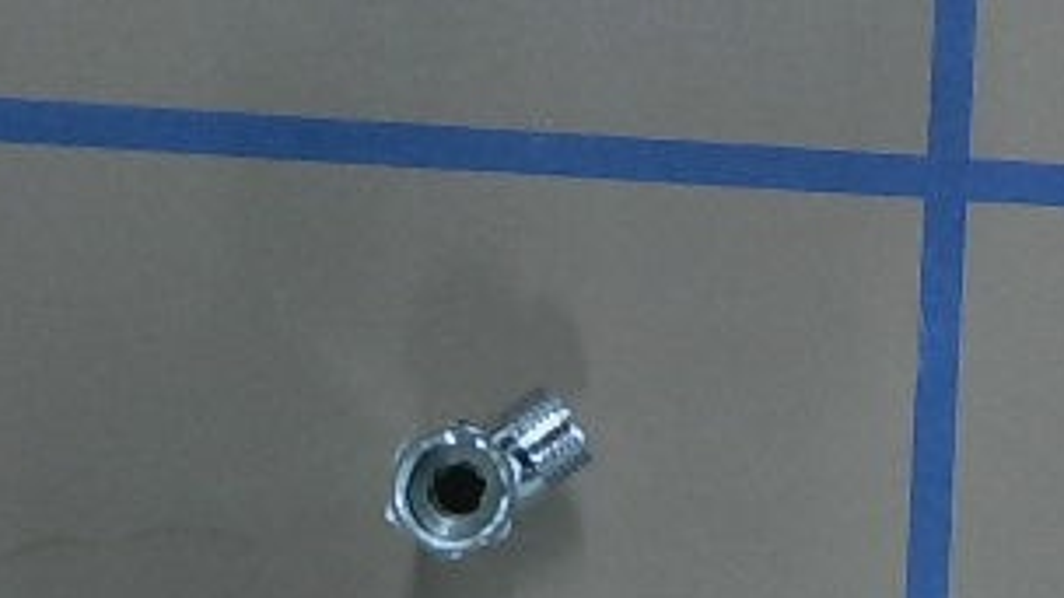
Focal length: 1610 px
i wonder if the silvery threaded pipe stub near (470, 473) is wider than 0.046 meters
No

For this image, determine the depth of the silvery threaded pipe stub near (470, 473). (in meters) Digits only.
0.321

